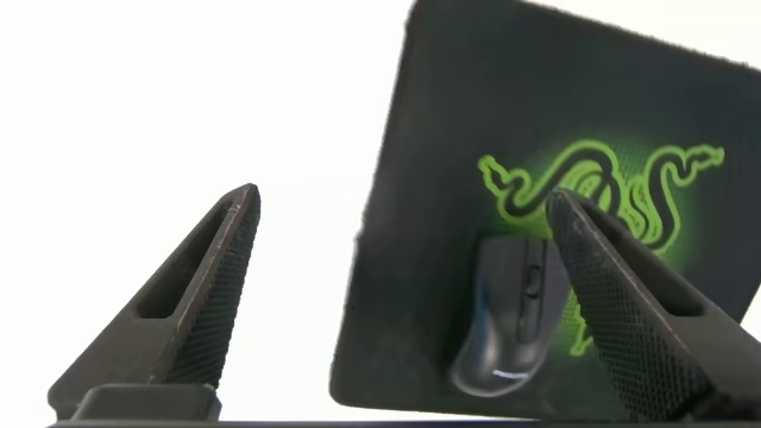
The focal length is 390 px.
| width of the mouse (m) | 0.047 |
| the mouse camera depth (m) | 0.203 |
